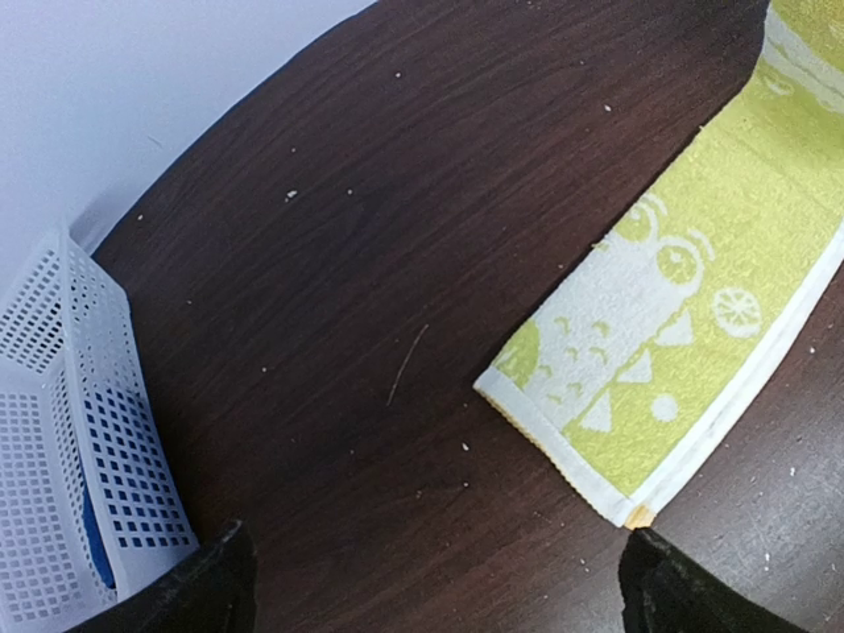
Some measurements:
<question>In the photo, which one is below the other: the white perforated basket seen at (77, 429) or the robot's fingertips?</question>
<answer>the robot's fingertips</answer>
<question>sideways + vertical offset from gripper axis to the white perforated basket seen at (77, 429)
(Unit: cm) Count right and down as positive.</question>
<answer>-21.5, 5.1</answer>
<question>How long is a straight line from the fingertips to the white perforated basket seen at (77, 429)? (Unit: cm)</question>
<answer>24.1</answer>
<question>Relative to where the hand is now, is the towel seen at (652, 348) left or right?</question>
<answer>right</answer>
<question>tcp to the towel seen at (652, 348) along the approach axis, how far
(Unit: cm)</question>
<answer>13.9</answer>
